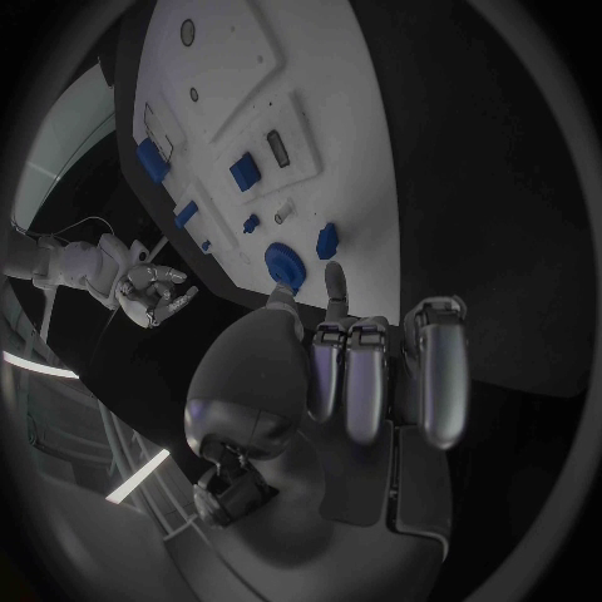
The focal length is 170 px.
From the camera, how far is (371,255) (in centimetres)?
14.2

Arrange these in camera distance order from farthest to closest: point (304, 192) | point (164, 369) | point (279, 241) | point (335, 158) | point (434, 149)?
1. point (164, 369)
2. point (279, 241)
3. point (304, 192)
4. point (335, 158)
5. point (434, 149)

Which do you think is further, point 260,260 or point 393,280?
point 260,260

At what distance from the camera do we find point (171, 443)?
0.968 m

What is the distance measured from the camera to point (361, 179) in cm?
10.2

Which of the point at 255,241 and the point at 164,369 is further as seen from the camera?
the point at 164,369

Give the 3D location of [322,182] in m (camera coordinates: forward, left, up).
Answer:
(0.118, -0.014, 0.073)

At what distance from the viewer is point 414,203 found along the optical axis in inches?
3.85

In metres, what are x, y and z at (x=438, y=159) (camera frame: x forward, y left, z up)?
(0.070, -0.081, 0.068)

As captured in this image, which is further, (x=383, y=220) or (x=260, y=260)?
(x=260, y=260)

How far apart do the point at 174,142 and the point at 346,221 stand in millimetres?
205

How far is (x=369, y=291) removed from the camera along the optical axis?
17.3 cm

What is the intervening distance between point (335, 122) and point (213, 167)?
14.9cm

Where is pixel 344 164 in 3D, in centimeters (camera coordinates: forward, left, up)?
(10.1, -2.7, 7.5)

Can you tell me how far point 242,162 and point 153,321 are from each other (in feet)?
0.927

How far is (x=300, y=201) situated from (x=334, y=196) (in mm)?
34

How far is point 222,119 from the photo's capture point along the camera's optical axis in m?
0.102

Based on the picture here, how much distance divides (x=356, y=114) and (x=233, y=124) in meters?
0.104

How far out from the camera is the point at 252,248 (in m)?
0.238

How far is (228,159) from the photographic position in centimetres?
13.1

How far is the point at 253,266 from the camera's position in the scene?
27.3 cm

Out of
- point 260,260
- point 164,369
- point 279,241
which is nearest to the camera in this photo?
point 279,241

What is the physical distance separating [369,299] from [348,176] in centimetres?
10.8
